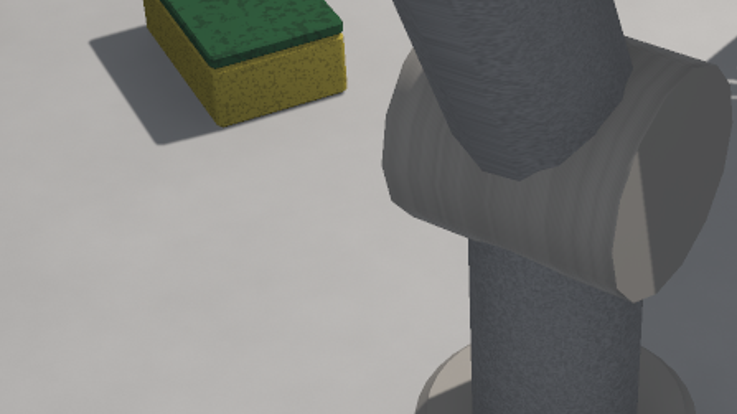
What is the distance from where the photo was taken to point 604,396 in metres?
0.540

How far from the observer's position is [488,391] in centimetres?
54.9

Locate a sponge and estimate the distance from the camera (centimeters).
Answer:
(243,27), 76.2 centimeters

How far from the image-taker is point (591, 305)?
0.515 meters

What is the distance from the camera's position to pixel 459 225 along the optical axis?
1.667 feet

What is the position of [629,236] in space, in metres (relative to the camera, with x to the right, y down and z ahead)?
(0.068, 0.008, 0.479)

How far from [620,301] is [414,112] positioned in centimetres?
8.2

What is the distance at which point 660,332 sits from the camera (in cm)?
65.1

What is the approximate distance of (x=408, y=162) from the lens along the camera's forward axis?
0.503m

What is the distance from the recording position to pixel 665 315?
658mm

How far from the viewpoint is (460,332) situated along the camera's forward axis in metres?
0.657

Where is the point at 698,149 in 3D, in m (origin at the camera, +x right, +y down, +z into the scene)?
(0.090, -0.016, 0.500)
